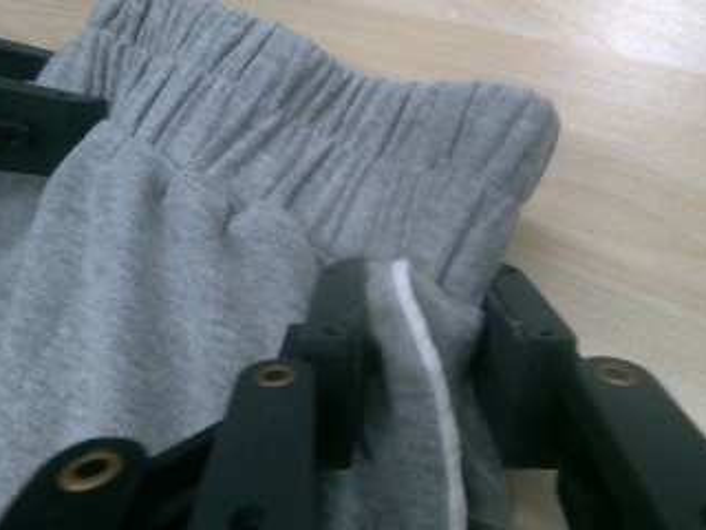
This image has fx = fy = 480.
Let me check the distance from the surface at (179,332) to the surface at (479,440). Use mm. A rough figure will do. 59
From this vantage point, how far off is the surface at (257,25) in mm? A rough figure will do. 135
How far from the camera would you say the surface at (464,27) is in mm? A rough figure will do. 152
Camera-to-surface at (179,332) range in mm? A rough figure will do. 94
